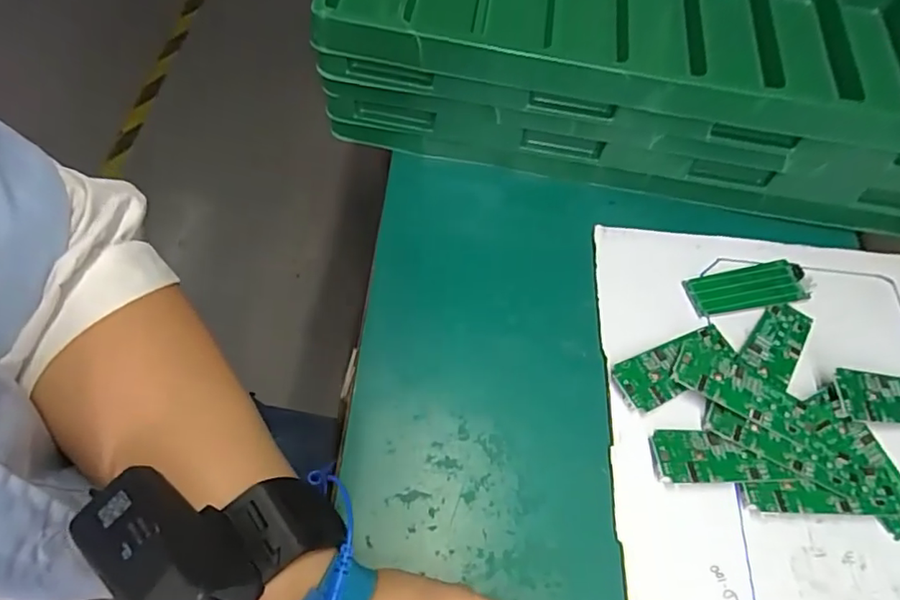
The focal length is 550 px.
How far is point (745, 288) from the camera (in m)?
0.319
